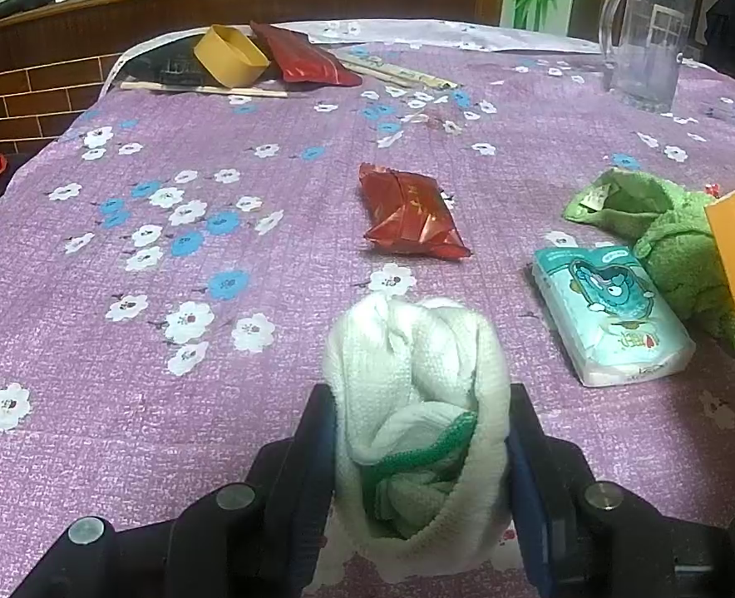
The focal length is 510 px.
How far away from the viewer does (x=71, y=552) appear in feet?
0.21

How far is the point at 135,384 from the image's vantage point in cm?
19.3

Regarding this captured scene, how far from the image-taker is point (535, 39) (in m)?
0.64

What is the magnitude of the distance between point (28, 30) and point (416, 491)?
1.09 m

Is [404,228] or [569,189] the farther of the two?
[569,189]

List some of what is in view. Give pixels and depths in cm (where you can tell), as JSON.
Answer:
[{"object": "teal tissue pack", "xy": [612, 314], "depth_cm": 19.8}, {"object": "dark red wrapper", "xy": [414, 212], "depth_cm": 24.7}, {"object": "green towel", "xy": [670, 239], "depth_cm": 21.1}, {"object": "purple flowered tablecloth", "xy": [159, 427], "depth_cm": 17.8}, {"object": "balled-up white cloth", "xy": [416, 418], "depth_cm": 10.6}, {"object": "clear plastic jug", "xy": [649, 44]}]

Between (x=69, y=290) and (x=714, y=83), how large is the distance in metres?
0.80

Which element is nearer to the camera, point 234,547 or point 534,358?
point 234,547

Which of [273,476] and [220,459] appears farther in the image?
[220,459]

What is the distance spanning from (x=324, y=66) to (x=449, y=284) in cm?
33.1

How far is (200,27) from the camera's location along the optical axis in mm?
757

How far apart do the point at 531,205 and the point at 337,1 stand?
643 mm

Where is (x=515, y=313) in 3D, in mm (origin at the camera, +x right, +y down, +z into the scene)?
(68, 7, 229)

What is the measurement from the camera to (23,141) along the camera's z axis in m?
0.90

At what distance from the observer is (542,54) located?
2.040ft

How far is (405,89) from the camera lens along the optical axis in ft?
1.54

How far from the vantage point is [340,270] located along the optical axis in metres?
0.25

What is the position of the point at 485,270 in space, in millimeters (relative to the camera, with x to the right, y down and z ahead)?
(59, -14, 253)
